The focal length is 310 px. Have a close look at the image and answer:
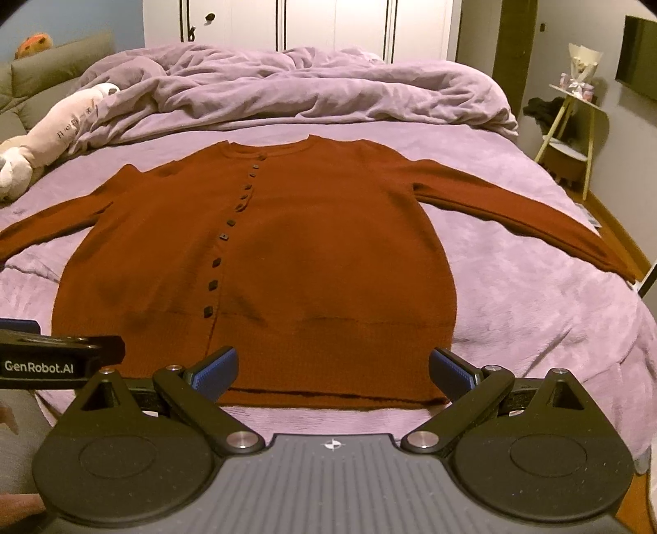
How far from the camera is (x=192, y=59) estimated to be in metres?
0.922

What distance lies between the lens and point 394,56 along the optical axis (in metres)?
1.874

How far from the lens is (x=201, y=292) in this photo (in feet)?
0.947

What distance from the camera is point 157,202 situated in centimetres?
41.3

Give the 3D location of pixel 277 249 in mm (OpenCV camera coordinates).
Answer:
(-60, -31, 331)

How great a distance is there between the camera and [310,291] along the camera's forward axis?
29.6cm

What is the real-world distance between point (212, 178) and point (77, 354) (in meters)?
0.419

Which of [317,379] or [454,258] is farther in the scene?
[454,258]

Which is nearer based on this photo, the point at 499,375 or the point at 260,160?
the point at 499,375

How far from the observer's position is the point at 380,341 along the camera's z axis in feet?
0.871

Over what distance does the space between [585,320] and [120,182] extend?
785 millimetres

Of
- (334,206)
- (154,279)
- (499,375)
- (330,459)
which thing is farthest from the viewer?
(334,206)

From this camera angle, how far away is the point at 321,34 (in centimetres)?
179.3

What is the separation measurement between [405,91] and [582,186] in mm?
2091

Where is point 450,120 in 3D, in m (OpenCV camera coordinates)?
(0.339, -0.451, 0.753)

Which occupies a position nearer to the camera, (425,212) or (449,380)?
(449,380)

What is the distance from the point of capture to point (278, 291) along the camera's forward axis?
11.65 inches

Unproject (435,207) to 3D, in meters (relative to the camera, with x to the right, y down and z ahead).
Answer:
(0.149, -0.102, 0.421)

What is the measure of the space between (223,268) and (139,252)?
0.127 m

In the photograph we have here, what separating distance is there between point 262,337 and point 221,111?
713 mm

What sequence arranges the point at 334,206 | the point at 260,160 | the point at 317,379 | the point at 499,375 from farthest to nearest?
the point at 260,160 > the point at 334,206 > the point at 317,379 > the point at 499,375

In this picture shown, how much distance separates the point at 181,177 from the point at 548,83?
3246 millimetres

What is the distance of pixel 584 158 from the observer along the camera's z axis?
1.592m
